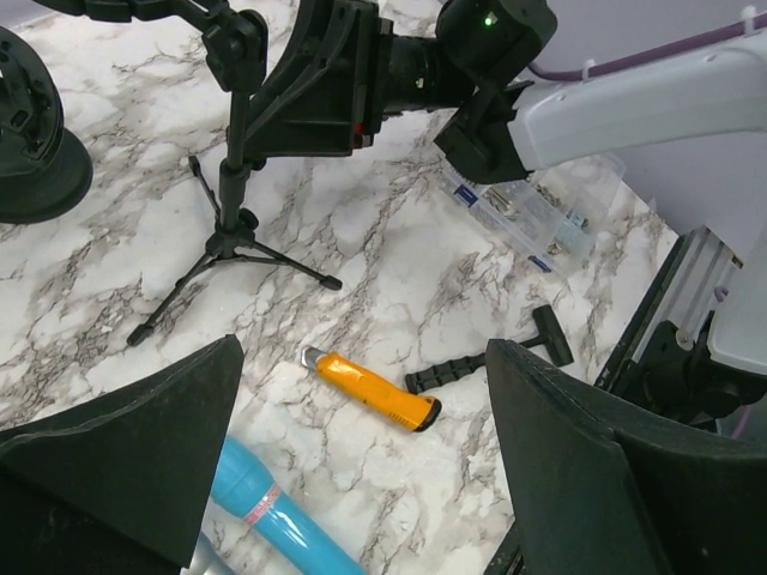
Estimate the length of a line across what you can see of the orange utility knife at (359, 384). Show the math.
True size ≈ 13.9 cm
Edges: (302, 358), (435, 419)
Size in pixels = √((435 − 302)² + (419 − 358)²) = 146 px
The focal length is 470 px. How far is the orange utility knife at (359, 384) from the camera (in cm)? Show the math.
Distance from the camera = focal length × true size ÷ size in pixels = 470 × 13.9 ÷ 146 = 44.7 cm
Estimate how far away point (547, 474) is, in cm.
9.8
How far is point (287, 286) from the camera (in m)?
0.469
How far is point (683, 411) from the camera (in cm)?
51.9
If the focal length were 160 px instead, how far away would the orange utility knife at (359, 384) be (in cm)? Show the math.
Distance from the camera = focal length × true size ÷ size in pixels = 160 × 13.9 ÷ 146 = 15.2 cm
